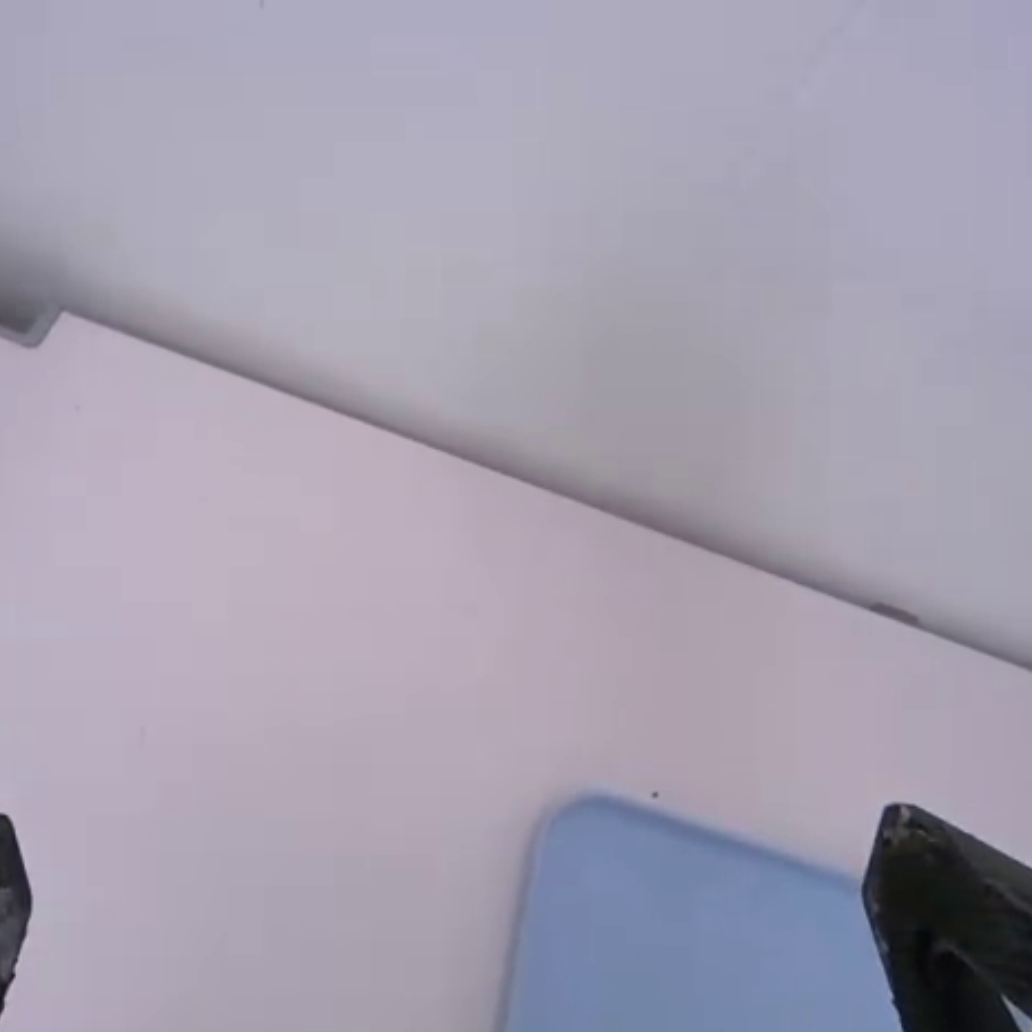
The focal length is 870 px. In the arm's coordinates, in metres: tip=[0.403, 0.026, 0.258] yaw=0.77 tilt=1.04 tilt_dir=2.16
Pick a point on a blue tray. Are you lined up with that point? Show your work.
Blue tray: pixel (674, 942)
Spot straight below the gripper: (227, 1020)
Gap right in the image ≈ 0.199 m
Gap up in the image ≈ 0.034 m
Image right, in the arm's axes = (cos(yaw), sin(yaw)) = (cos(0.77), sin(0.77)) = (0.718, 0.696)
Image up, in the arm's axes = (-sin(yaw), cos(yaw)) = (-0.696, 0.718)
Move = gap right × image right + gap up × image up = 0.199 × (0.718, 0.696) + 0.034 × (-0.696, 0.718) = (0.119, 0.163) m
New position = tip + move = (0.403, 0.026) + (0.119, 0.163) = (0.522, 0.189) m
Length of the move = √(0.119² + 0.163²) = 0.202 m
Lined up (within 0.02 m)? 0.202 ≥ 0.02, so no
